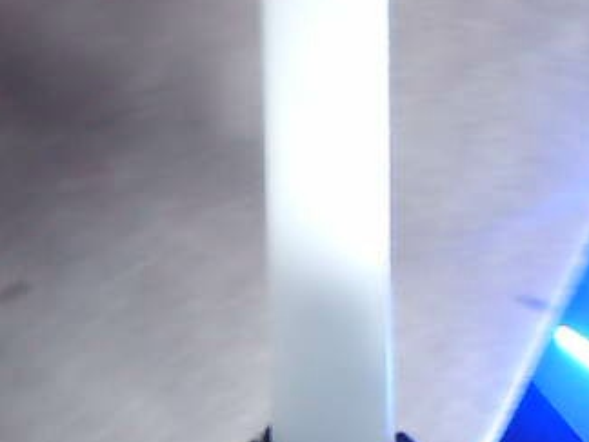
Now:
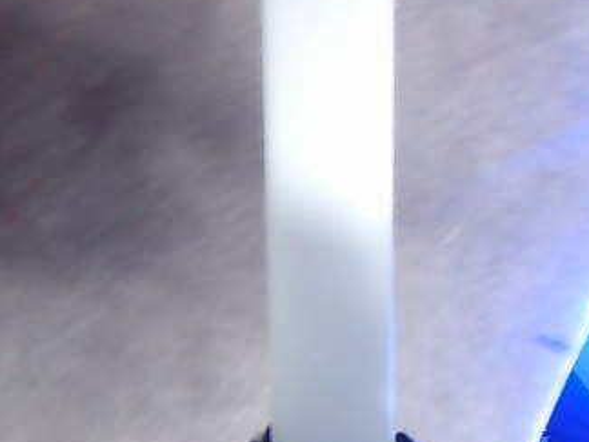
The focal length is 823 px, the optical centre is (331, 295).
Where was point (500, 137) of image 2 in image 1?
[496, 123]
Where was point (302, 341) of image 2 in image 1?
moved
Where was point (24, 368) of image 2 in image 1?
[83, 292]
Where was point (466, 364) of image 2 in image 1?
[459, 316]
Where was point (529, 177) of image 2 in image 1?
[519, 158]
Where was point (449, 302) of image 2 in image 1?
[448, 261]
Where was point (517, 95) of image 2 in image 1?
[511, 90]
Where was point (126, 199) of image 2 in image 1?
[183, 153]
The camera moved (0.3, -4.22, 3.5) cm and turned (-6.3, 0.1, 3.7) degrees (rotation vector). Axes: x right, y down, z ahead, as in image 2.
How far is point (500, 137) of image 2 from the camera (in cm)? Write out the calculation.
Same point in image 1: (496, 123)
Lens distortion: small
Without the rotation = (496, 123) rotated by (6.3, -0.1, -3.7) degrees = (485, 15)
Shift in y = 15 - 137 = -122 px
Pixels from centre = 15 - 295 = -280 px
Depth = (focal length × move down - pixels from centre × move ahead) / shift = (823 × (-4.22) - (-280) × 3.5) / (-122) = (-3473.06 - (-980)) / (-122) = -2493.06 / (-122) = 20.4 cm
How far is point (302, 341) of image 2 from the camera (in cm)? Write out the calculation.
Same point in image 1: it moved, so can't triangulate
Estimated depth ≈ 10.3 cm
